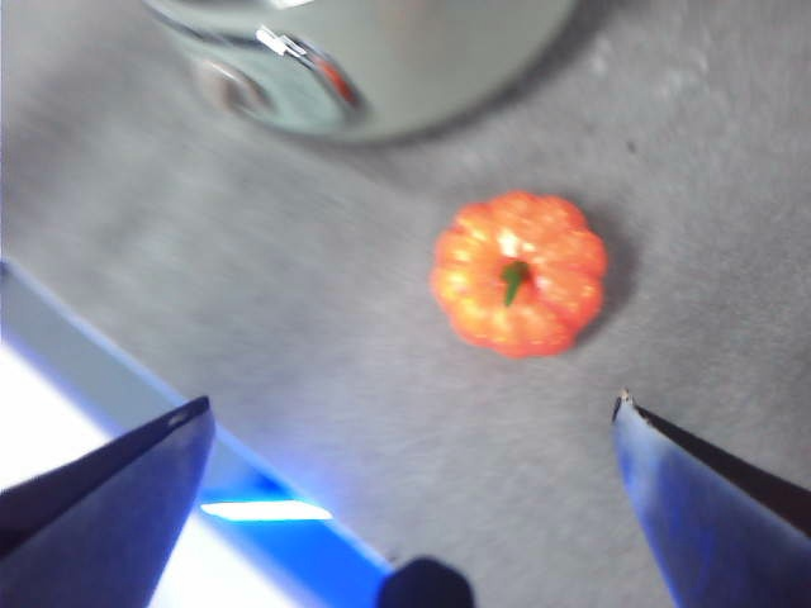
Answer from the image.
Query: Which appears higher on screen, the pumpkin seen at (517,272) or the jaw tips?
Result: The pumpkin seen at (517,272)
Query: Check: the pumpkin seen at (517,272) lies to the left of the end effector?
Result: No
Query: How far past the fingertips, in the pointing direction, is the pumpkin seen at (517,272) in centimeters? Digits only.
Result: 12.5
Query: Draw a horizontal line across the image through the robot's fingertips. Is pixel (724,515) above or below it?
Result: Below
